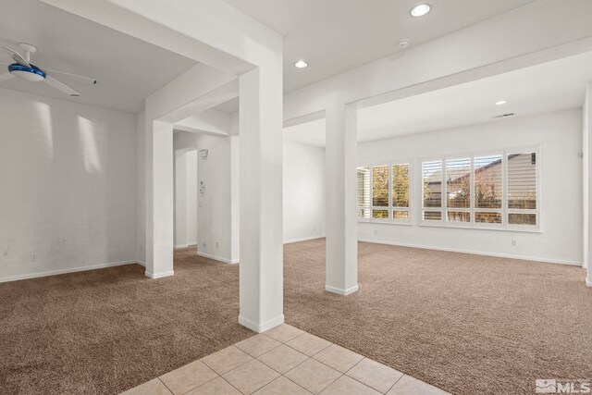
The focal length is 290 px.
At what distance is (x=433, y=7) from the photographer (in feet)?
8.38

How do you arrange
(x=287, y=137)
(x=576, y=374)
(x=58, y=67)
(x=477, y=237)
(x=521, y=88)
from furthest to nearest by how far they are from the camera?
(x=287, y=137) > (x=477, y=237) > (x=521, y=88) > (x=58, y=67) > (x=576, y=374)

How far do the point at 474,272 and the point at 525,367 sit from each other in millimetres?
3127

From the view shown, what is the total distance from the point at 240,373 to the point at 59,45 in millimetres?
3793

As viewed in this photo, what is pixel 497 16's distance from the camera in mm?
2627

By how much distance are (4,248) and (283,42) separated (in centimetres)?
523

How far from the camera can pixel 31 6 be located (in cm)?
252

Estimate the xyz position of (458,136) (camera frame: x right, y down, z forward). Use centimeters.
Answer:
(386, -145, 689)

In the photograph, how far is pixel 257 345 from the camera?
2561 mm

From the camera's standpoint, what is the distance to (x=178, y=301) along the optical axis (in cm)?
366

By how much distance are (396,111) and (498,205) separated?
10.6ft

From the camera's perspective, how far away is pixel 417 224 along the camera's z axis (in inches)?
297

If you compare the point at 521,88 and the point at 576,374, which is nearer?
the point at 576,374

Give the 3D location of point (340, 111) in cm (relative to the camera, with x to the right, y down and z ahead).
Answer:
(60, -115, 387)

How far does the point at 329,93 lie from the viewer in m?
4.00

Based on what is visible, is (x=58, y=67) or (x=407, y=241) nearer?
(x=58, y=67)

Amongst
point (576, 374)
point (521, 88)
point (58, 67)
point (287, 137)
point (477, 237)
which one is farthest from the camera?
point (287, 137)

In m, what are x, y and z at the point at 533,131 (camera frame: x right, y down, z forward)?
(4.86, -1.34, 5.94)

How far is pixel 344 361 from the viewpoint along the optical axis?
7.55 ft

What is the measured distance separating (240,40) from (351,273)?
120 inches

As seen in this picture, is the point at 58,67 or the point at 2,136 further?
the point at 2,136

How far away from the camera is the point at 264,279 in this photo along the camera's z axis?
2.83 metres

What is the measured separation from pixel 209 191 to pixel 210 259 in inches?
58.2
